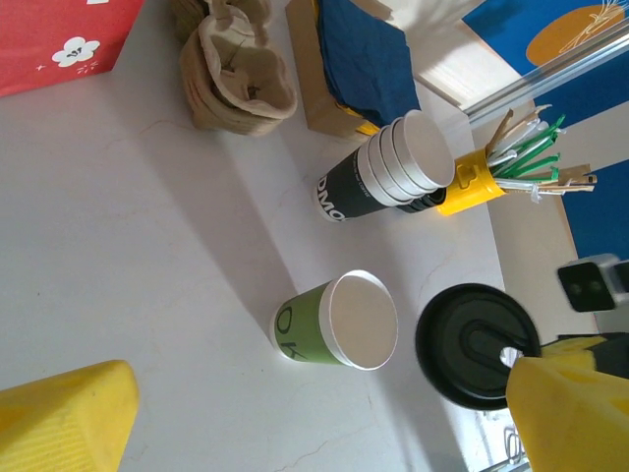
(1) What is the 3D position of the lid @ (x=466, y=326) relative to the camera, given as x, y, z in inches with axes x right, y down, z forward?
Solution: [4.0, 2.4, 10.3]
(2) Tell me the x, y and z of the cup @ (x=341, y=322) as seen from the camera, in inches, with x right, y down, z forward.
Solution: [0.9, 3.0, 13.5]
